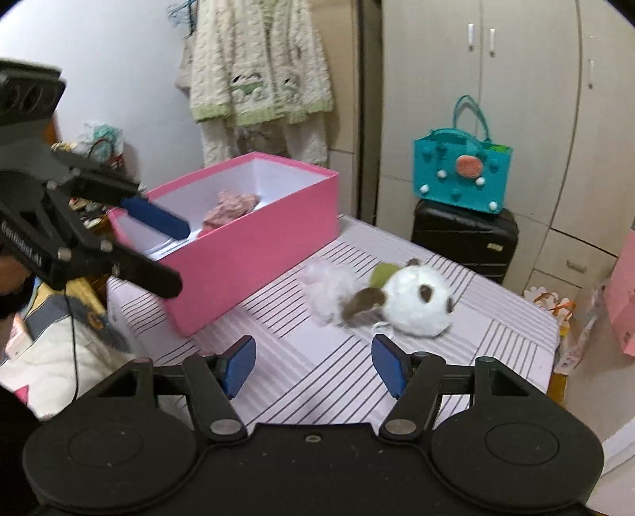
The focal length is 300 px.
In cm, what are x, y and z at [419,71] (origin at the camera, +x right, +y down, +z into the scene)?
(35.4, -67.9, 76.4)

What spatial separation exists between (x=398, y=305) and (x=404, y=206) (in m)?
0.909

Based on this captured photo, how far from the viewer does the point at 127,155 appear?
45.26 inches

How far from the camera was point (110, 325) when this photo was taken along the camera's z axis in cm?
82.9

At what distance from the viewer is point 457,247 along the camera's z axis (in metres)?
0.828

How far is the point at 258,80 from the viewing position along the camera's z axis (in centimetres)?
83.7

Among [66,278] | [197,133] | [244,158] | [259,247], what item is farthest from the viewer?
[197,133]

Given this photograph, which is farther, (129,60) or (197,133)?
(197,133)

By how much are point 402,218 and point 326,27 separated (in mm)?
881

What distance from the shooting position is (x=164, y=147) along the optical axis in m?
1.285

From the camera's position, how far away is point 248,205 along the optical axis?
0.462 m

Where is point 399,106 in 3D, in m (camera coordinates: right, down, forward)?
(0.300, -0.588, 0.879)

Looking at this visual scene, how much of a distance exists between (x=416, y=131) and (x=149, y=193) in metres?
0.881

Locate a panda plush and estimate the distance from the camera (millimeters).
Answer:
(415, 304), 275 millimeters

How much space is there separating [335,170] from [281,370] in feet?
3.935

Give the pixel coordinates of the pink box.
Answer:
(254, 242)

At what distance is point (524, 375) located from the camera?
0.249 m

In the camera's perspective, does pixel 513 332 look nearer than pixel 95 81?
Yes

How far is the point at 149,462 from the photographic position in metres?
0.042
